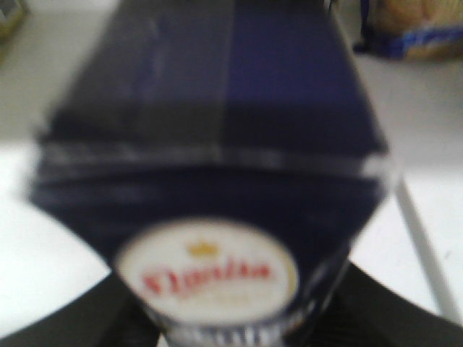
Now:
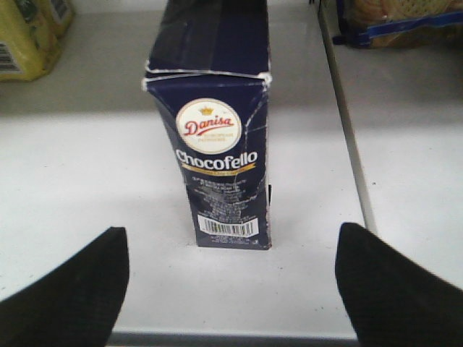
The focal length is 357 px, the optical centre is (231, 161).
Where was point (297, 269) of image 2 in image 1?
out of view
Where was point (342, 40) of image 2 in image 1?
[365, 47]
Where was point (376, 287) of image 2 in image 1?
on the gripper
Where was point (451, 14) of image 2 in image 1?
out of view
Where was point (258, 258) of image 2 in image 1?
out of view
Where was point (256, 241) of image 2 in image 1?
out of view
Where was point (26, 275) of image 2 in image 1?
out of view
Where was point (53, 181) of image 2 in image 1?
out of view
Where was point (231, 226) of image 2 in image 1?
out of view
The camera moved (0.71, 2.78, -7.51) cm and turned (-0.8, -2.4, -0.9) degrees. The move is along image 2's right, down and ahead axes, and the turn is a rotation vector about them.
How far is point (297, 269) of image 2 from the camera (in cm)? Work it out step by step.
Match in image 1: out of view, so can't triangulate
Depth by eye ≈ 19.5 cm
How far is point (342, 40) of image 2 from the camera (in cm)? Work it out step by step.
Match in image 1: (365, 47)
Lens distortion: small
With the camera's turn undone = (365, 47) rotated by (0.8, 2.4, 0.9) degrees = (385, 42)
Shift in x = 385 - 342 = 43 px
Pixels from centre = 385 - 231 = 154 px
Depth = (focal length · move right - pixels from centre · move ahead) / shift = (357 · 0.71 - 154 · (-7.51)) / 43 = (253.47 - (-1156.54)) / 43 = 1410.01 / 43 = 32.8 cm
